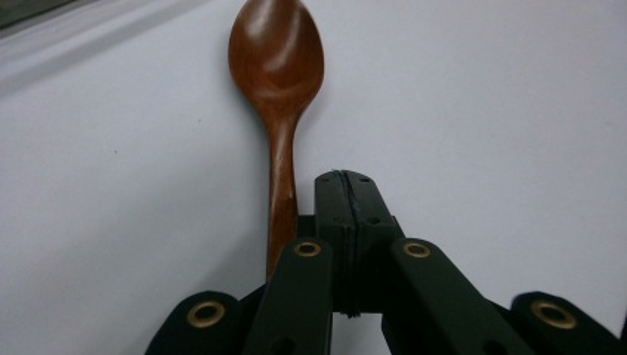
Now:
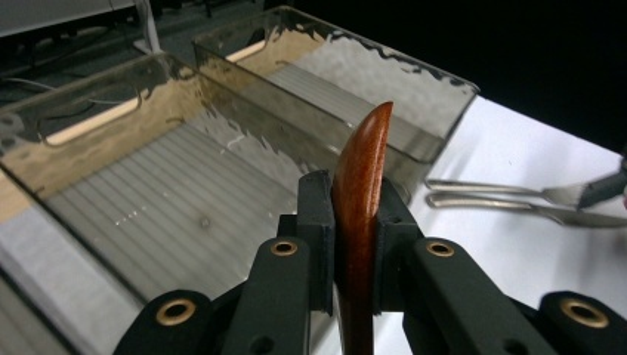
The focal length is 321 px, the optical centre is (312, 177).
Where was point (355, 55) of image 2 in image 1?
out of view
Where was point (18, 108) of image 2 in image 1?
out of view
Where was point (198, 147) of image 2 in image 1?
out of view
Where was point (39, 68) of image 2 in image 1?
out of view
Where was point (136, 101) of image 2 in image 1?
out of view
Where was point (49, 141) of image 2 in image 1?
out of view
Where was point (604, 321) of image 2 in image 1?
on the gripper
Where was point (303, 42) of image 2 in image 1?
out of view
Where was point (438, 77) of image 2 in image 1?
out of view
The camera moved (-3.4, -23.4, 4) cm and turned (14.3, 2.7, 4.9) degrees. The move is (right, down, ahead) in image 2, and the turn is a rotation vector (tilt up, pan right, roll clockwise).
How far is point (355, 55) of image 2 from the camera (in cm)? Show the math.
Match in image 1: out of view, so can't triangulate
Depth ≈ 38.2 cm
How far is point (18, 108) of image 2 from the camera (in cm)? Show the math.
Match in image 1: out of view, so can't triangulate
Depth ≈ 22.7 cm
